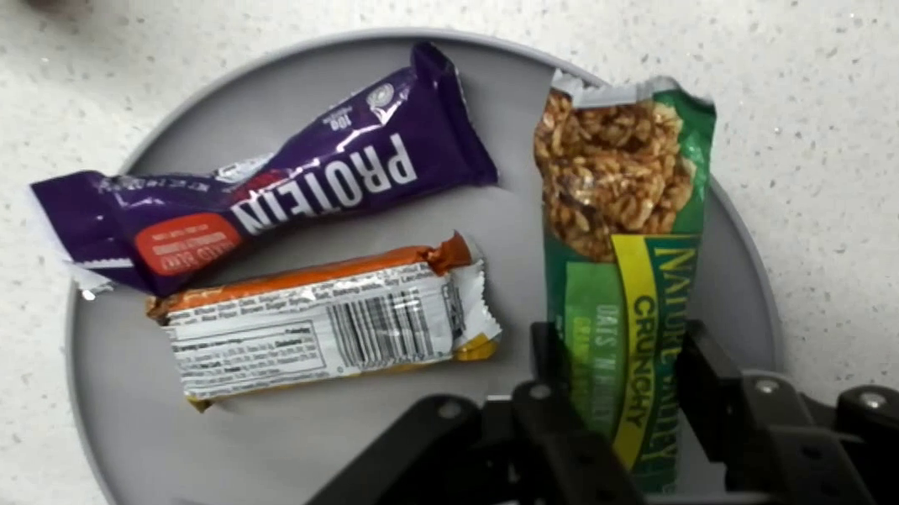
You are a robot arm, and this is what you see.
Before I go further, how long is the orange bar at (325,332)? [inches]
4.4 in
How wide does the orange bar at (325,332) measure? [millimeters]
39 mm
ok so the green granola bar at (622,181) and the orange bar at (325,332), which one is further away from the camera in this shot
The orange bar
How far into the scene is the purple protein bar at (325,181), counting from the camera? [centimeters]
19.2 cm
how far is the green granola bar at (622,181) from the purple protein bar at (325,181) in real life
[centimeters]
9.8 cm
